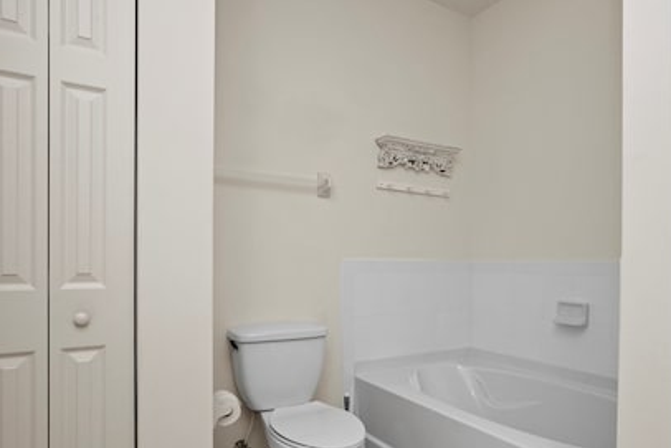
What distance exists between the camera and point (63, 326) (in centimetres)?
133

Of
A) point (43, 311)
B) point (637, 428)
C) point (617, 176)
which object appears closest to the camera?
point (637, 428)

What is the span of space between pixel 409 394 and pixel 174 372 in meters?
1.06

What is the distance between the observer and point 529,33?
249 centimetres

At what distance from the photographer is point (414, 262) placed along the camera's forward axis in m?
2.56

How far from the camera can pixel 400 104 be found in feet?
8.58

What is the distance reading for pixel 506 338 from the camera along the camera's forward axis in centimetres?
244

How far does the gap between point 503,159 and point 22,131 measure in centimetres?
219

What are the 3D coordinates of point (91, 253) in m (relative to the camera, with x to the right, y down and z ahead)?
(-0.69, 0.09, 1.38)

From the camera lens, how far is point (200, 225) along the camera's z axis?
1.49 m

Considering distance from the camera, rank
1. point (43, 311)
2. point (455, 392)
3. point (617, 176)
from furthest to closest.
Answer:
point (455, 392) > point (617, 176) > point (43, 311)

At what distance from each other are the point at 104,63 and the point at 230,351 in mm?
1203

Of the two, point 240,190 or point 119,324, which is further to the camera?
point 240,190

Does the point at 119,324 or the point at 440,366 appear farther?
the point at 440,366

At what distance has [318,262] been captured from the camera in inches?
90.9

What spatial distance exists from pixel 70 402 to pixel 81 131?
77 centimetres

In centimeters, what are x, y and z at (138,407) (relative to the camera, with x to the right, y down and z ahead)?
(-58, 55, 137)

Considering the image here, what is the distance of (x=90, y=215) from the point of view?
1383mm

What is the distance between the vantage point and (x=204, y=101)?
1.53 meters

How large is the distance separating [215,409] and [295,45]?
1.71 meters

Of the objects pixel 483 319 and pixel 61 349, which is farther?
pixel 483 319

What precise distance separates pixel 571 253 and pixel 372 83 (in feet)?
4.43

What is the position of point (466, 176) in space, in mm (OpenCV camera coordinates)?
(807, -282, 2792)
